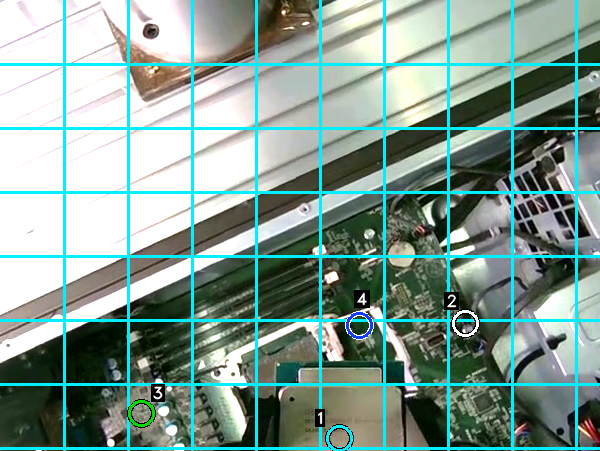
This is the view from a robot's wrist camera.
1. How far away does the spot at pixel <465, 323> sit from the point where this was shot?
The depth is 32.1 cm.
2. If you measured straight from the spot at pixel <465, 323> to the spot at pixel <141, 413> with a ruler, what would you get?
I'd say 24.9 cm.
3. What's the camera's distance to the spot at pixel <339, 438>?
Maybe 14.6 cm.
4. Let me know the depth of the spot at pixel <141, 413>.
About 32.6 cm.
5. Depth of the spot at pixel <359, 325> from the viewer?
Maybe 32.6 cm.
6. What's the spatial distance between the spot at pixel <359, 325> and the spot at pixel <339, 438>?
~18.2 cm
